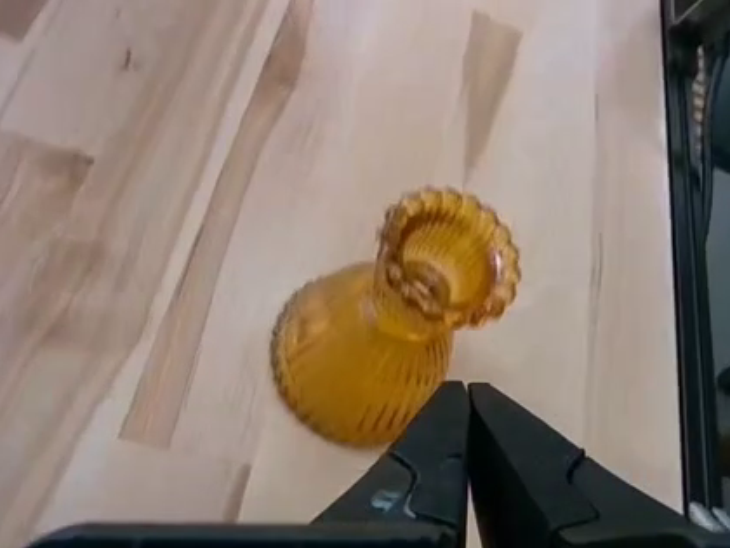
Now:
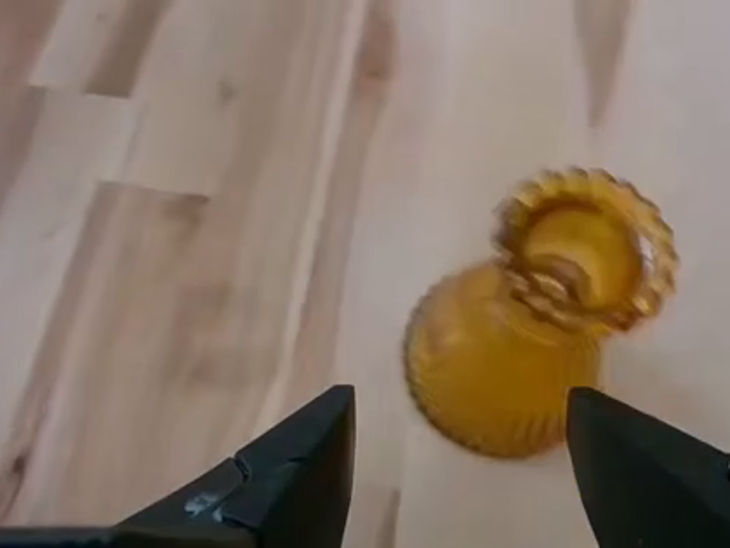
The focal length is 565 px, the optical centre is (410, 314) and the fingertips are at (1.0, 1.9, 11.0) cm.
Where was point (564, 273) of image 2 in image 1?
[429, 278]
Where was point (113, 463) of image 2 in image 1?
out of view
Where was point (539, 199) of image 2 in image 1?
[420, 210]
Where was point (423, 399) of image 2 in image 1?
[285, 384]
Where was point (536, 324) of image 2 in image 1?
[402, 313]
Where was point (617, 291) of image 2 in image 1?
[473, 293]
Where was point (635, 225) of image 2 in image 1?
[492, 244]
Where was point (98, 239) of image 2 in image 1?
out of view
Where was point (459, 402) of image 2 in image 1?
[318, 390]
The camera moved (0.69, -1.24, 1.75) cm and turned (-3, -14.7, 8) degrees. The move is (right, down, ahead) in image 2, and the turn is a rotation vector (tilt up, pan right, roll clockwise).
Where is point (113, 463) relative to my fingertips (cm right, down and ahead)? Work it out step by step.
Match in image 1: out of view, so can't triangulate
Depth by eye ~ 18.3 cm
Right of the camera = (x - centre x) * depth / focal length = (113 - 410) * 18.3 / 565 = -9.6 cm
Down from the camera = (y - centre y) * depth / focal length = (463 - 314) * 18.3 / 565 = 4.8 cm
From the fingertips = (right, down, depth) - fingertips = (-9.6, 4.8, 18.3) - (1.0, 1.9, 11.0) = (-10.6, 2.9, 7.3) cm
Is that point where the fingertips would close? no
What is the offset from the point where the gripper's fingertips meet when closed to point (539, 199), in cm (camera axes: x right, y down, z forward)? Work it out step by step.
Match in image 1: (420, 210)
Lens distortion: small
With the camera's turn undone = (420, 210) rotated by (3, 14.7, -8) degrees = (552, 164)
Shift in y = 164 - 199 = -35 px
Pixels from centre = 164 - 314 = -150 px
Depth = (focal length * move down - pixels from centre * move ahead) / shift = (565 * (-1.24) - (-150) * 1.75) / (-35) = (-700.6 - (-262.5)) / (-35) = -438.1 / (-35) = 12.5 cm
Right of the camera = (x - centre x) * depth / focal length = (539 - 410) * 12.5 / 565 = 2.9 cm
Down from the camera = (y - centre y) * depth / focal length = (199 - 314) * 12.5 / 565 = -2.5 cm
From the fingertips = (right, down, depth) - fingertips = (2.9, -2.5, 12.5) - (1.0, 1.9, 11.0) = (1.9, -4.4, 1.5) cm
Is that point where the fingertips would close? no
